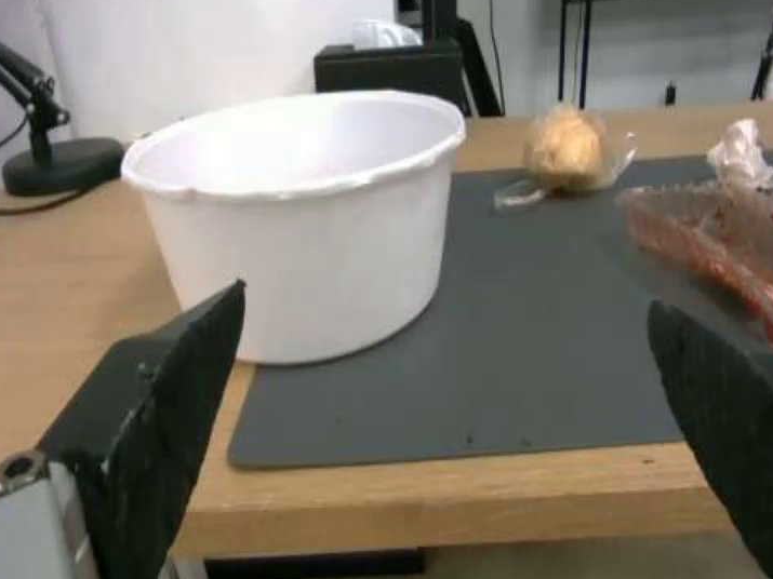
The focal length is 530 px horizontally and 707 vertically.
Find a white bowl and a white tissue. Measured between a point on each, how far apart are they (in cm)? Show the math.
White bowl: pixel (308, 198), depth ≈ 26.9 cm
White tissue: pixel (737, 160), depth ≈ 47.6 cm
Difference across the image ≈ 36.0 cm
Depth difference = 47.6 − 26.9 = 20.7 cm
Total distance = √(difference across the image² + depth difference²) = √(36.0² + 20.7²) = 41.5 cm
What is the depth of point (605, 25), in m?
2.911
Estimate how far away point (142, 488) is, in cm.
8.3
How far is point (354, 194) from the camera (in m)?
0.276
